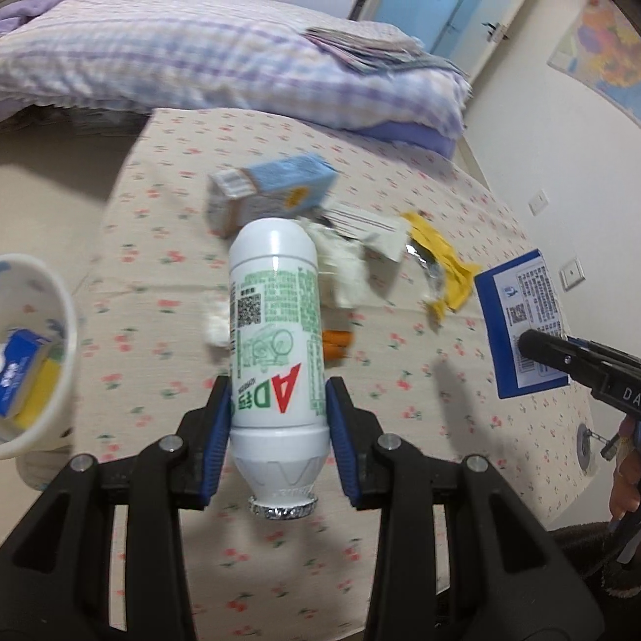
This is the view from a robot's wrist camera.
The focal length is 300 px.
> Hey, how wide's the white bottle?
~32 millimeters
